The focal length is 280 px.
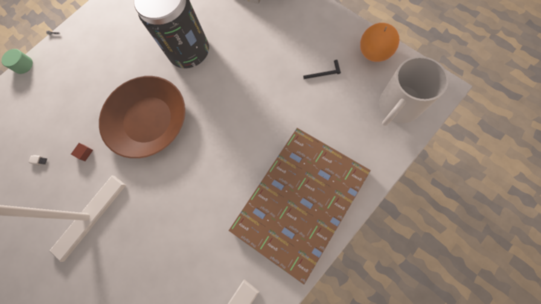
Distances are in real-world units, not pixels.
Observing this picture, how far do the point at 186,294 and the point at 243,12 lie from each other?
1.816 ft

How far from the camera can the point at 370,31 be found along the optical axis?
50.0cm

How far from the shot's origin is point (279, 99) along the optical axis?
1.772ft

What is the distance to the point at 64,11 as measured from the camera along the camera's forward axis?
1429mm

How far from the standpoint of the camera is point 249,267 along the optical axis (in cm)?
46.1

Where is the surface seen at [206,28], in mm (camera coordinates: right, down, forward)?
(-136, -263, 599)

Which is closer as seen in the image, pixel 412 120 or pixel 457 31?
pixel 412 120

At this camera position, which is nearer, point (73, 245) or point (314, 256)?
point (314, 256)

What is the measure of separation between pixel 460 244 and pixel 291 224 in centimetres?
85.4

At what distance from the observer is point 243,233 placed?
1.516 feet

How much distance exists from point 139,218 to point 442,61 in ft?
4.200

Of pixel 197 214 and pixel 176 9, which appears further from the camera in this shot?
pixel 197 214

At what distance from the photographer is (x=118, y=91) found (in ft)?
1.798

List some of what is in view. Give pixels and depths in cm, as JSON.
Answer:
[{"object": "plate", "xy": [142, 117], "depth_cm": 54.8}, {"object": "hex key", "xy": [325, 73], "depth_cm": 53.9}, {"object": "USB stick", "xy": [37, 160], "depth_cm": 53.5}, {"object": "block", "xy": [81, 152], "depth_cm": 52.4}]

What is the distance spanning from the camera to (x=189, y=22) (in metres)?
0.479

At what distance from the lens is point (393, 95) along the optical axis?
456 millimetres

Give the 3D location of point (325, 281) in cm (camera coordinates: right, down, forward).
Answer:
(19.2, 45.5, 99.4)

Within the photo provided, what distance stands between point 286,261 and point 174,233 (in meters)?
0.198
